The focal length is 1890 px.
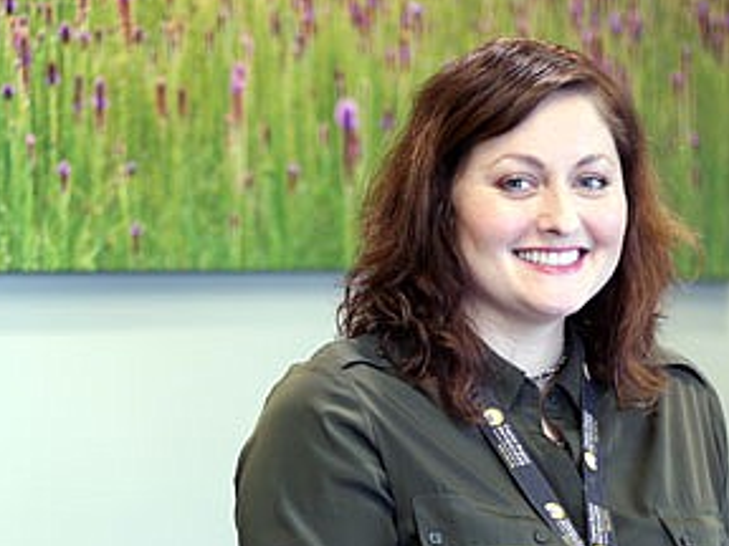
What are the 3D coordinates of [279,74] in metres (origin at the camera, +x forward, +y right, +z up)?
(3.30, -0.15, 0.35)

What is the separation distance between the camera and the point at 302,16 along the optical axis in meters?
3.35

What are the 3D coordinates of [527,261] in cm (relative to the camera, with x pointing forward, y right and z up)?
(192, 16, 1)

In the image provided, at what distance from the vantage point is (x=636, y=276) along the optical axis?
2.07 metres

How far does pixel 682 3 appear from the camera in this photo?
14.0ft

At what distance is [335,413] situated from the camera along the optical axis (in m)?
1.83

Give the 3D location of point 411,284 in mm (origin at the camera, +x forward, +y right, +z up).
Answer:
(1973, 49, -12)

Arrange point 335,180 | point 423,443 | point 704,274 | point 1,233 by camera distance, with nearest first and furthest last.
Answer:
point 423,443, point 1,233, point 335,180, point 704,274

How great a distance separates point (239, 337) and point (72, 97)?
59 cm

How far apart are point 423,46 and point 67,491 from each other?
113 cm

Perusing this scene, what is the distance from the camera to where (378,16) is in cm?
351

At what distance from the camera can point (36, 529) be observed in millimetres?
3002

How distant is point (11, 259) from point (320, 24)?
2.63ft

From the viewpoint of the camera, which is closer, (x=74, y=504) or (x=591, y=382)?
(x=591, y=382)

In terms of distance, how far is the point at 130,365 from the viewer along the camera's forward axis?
10.3 feet

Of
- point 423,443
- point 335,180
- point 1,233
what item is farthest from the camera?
point 335,180

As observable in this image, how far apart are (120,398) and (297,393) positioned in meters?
1.31

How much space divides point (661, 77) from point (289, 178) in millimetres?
1224

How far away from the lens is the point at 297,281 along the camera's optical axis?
347 centimetres

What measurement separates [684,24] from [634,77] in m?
0.24

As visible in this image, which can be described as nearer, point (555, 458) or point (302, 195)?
point (555, 458)

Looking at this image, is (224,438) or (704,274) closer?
(224,438)

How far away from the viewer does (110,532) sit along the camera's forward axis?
10.2 feet
